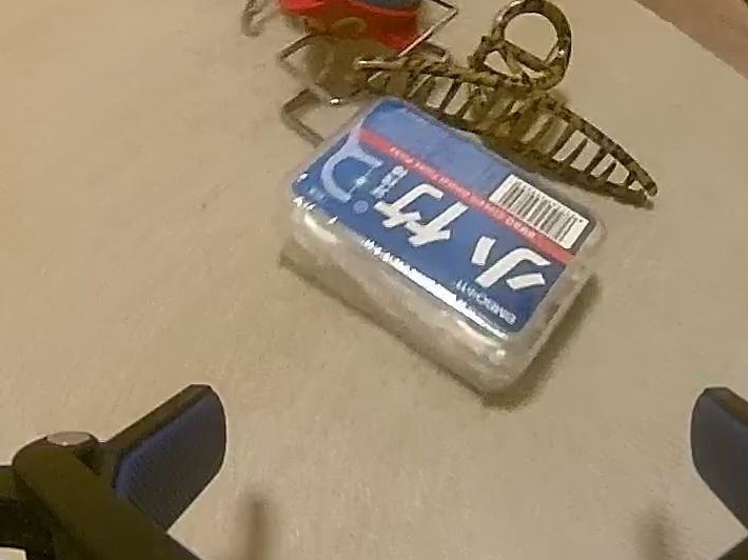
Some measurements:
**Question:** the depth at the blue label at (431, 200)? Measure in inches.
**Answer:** 8.6 in

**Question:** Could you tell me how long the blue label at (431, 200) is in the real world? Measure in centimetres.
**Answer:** 7.4 cm

